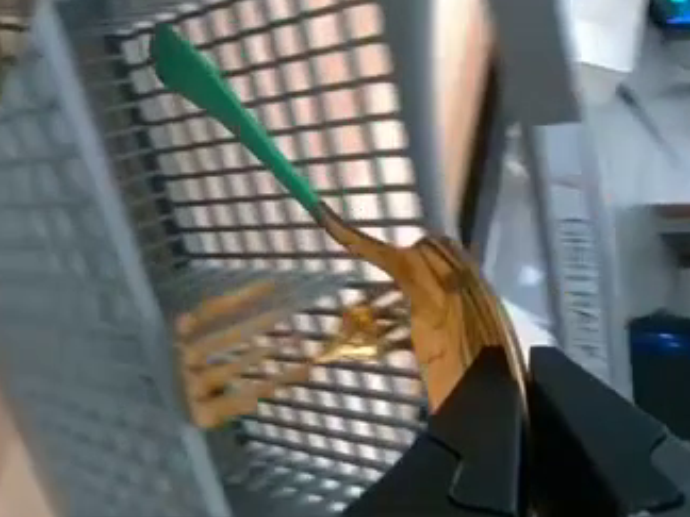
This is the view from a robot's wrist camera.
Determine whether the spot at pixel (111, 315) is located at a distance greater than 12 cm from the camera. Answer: yes
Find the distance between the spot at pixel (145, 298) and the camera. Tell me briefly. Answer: Somewhere near 17.2 cm.
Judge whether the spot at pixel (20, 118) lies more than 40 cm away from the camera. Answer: no
